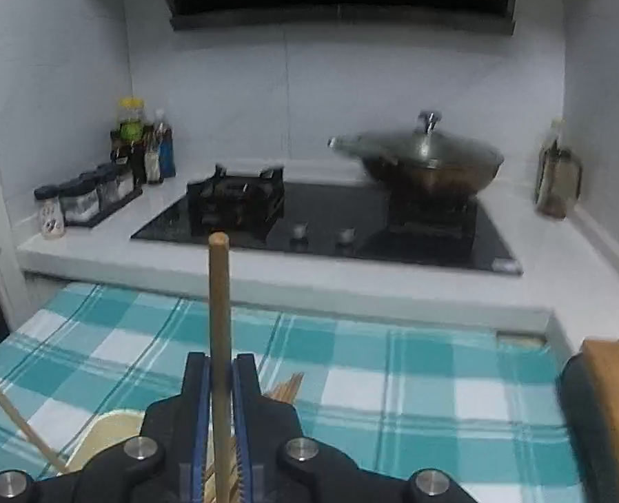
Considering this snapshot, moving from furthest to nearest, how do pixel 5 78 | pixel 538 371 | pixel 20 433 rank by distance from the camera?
1. pixel 5 78
2. pixel 538 371
3. pixel 20 433

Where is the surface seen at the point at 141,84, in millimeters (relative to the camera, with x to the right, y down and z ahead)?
(-487, -512, 1136)

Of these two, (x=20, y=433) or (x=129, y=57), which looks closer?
(x=20, y=433)

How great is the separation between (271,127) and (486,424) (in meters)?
0.936

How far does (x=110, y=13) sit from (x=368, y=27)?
2.338 feet

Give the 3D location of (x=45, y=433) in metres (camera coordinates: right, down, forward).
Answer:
(-0.311, 0.227, 0.408)

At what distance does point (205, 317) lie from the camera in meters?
0.653

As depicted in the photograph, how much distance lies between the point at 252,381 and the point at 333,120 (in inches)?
42.51

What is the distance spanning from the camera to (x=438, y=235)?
32.30 inches

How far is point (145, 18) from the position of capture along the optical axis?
1.040 meters

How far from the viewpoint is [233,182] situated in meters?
0.976

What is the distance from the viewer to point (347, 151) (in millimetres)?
600

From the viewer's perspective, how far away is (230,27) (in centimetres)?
103.1

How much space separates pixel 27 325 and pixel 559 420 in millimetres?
836

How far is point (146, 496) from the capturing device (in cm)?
6.5

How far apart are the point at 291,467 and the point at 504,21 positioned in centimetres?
109.0

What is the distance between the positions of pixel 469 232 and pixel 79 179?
2.804ft

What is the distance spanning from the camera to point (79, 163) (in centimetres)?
93.2

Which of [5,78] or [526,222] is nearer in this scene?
[5,78]

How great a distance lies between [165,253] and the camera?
2.425 feet

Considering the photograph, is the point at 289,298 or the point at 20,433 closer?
the point at 20,433

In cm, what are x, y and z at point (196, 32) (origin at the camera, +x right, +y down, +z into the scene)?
(-29.2, -62.0, 104.6)

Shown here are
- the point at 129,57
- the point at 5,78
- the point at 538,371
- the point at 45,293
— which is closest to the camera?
the point at 538,371
